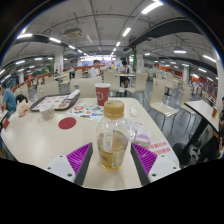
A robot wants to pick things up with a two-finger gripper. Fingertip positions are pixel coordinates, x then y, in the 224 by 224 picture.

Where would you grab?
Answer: [[100, 112], [131, 136]]

